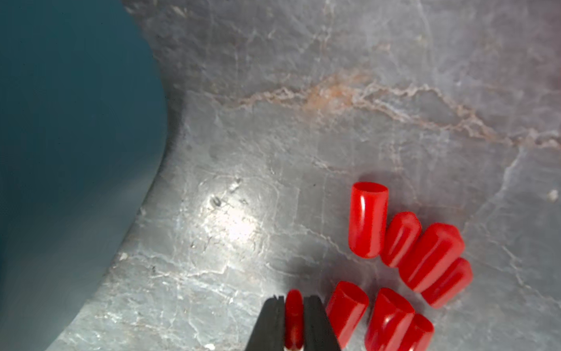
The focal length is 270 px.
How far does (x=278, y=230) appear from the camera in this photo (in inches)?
3.96

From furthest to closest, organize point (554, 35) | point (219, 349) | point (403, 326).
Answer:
point (219, 349) > point (403, 326) > point (554, 35)

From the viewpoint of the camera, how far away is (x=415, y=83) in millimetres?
80

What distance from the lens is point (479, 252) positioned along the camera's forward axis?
91 mm

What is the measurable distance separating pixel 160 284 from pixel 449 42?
135 mm

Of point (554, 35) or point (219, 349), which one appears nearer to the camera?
point (554, 35)

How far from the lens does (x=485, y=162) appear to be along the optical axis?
0.083 m

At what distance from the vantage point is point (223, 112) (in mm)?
91

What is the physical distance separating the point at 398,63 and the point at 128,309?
5.60 inches

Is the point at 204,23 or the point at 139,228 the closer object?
the point at 204,23

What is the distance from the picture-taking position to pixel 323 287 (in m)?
0.104

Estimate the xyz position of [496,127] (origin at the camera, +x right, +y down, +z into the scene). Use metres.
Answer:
(0.068, -0.014, 0.079)

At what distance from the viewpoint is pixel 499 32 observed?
0.072 m

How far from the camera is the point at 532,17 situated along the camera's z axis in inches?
2.76

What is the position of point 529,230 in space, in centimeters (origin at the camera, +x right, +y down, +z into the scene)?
(8.5, 1.7, 8.6)

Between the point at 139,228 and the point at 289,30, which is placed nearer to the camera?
the point at 289,30

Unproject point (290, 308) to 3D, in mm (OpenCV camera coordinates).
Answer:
(4, 42, 91)

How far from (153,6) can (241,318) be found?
0.113 meters

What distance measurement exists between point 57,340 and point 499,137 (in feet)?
0.662

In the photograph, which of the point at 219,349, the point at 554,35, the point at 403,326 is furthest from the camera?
the point at 219,349

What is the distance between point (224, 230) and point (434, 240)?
7.4 cm

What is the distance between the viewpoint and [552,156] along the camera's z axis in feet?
0.259

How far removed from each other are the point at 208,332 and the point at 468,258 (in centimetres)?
10.8
